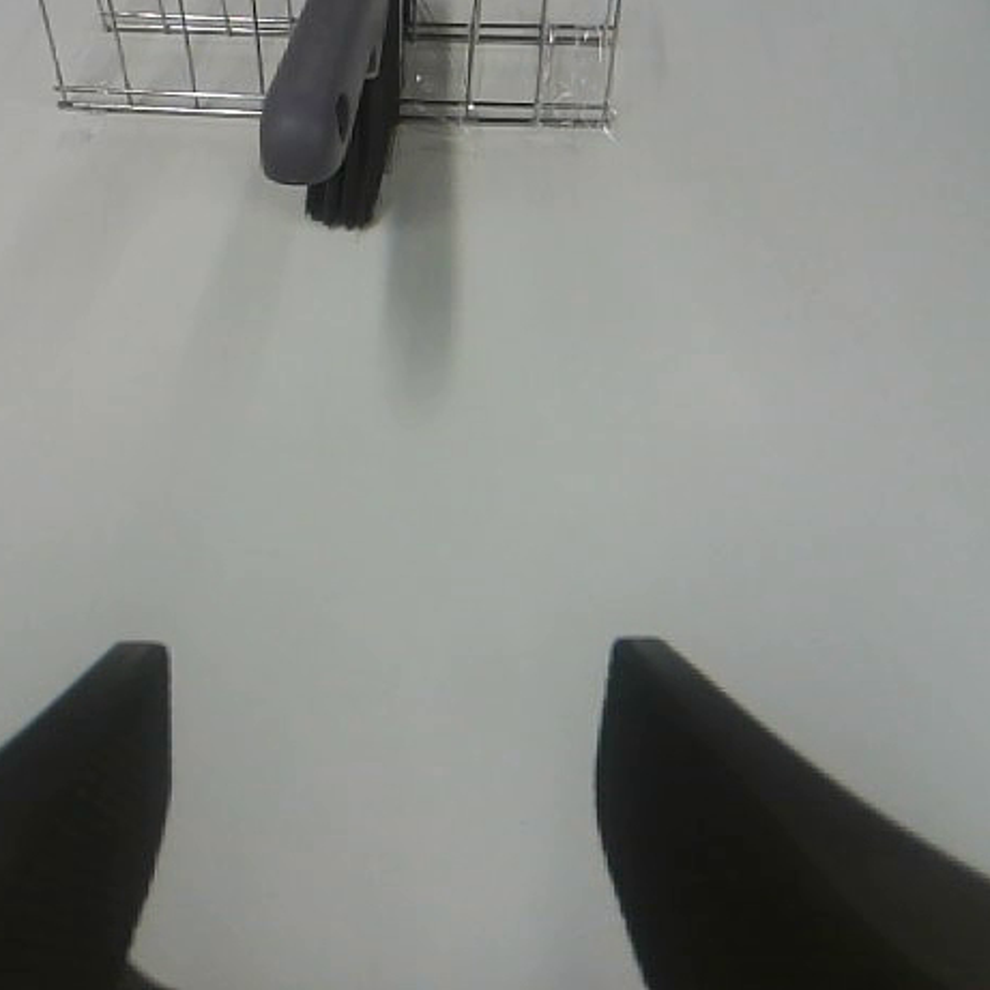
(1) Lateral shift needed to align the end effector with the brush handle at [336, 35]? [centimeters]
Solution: 1.0 cm left
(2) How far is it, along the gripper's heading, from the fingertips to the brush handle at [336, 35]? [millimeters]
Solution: 297 mm
